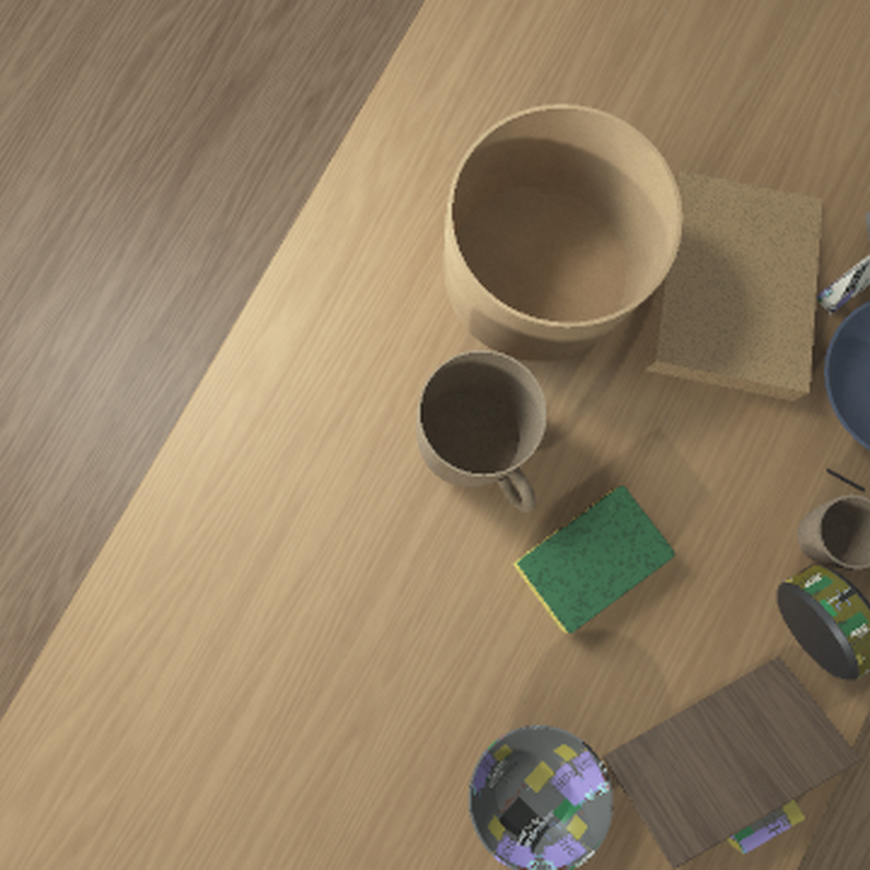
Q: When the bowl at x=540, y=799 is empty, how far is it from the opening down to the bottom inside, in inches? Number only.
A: 1.3
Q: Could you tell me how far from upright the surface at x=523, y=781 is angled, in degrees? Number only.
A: 90
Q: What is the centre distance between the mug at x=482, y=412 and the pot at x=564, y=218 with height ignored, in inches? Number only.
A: 6.0
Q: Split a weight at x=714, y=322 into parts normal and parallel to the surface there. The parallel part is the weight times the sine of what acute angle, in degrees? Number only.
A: 10
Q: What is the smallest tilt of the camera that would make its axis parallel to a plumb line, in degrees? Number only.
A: 10
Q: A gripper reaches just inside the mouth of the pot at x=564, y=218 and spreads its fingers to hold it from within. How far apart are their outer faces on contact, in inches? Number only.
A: 6.4
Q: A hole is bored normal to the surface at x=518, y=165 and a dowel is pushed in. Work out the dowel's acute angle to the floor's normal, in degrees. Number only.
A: 86
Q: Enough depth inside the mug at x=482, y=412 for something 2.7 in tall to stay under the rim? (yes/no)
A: Yes
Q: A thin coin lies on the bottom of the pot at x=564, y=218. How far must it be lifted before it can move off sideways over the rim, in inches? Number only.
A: 5.0
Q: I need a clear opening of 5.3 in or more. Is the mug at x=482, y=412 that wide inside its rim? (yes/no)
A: No
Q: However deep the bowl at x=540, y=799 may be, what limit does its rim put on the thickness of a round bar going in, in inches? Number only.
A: 4.1
